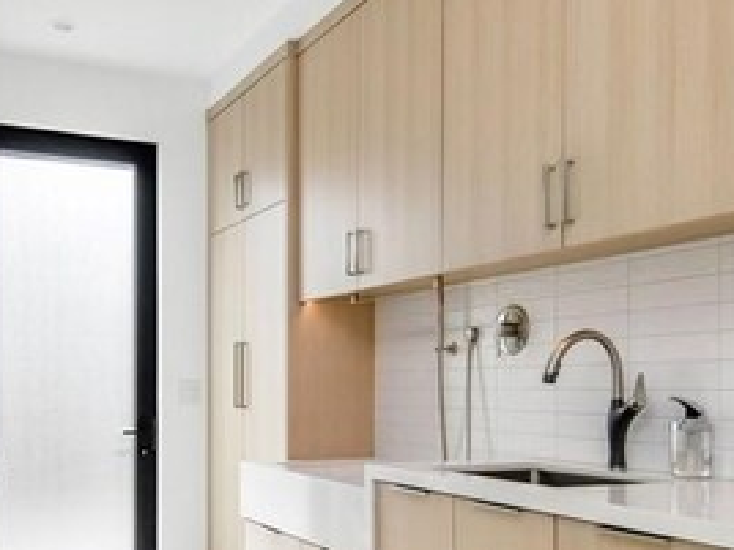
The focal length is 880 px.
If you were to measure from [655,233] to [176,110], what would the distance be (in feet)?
9.86

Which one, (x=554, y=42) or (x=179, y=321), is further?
(x=179, y=321)

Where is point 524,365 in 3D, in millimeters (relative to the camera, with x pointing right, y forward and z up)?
(504, 2930, -303)

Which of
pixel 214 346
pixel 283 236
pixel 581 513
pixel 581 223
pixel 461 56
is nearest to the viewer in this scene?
pixel 581 513

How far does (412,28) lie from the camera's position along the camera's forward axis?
3.06 meters

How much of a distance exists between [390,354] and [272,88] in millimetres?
1263

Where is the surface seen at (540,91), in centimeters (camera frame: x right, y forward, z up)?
(45, 247, 47)

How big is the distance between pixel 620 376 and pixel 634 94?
776 mm

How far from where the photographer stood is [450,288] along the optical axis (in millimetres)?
3287

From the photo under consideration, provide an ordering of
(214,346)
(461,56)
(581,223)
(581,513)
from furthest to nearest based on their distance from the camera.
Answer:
(214,346) → (461,56) → (581,223) → (581,513)

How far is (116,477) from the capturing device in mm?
4274

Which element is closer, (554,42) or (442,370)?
(554,42)

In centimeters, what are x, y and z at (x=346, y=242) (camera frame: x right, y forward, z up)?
(-9, 334, 11)

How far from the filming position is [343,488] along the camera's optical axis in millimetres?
2758

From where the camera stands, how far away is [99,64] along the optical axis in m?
4.38

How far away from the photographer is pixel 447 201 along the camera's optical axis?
281 cm

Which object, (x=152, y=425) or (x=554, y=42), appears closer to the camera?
(x=554, y=42)

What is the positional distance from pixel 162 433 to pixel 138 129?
1537 mm

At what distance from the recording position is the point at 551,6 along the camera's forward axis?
8.07 feet

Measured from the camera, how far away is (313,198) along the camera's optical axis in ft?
11.8

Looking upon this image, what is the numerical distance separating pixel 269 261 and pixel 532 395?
1.43 m

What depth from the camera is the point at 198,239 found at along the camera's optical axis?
453 cm

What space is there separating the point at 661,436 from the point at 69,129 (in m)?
3.14
